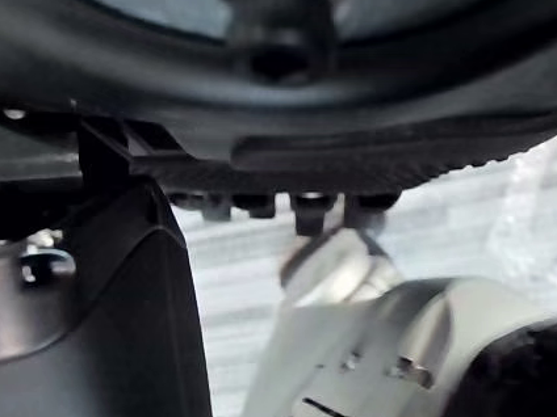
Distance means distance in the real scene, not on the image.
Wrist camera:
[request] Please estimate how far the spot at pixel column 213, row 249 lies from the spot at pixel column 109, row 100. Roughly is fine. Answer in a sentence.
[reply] Measured in 3D, the distance from the spot at pixel column 213, row 249 to the spot at pixel column 109, row 100 is 22 inches.
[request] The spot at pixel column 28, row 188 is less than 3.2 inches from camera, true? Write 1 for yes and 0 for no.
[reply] 1
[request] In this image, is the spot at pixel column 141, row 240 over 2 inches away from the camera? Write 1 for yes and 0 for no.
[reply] 1
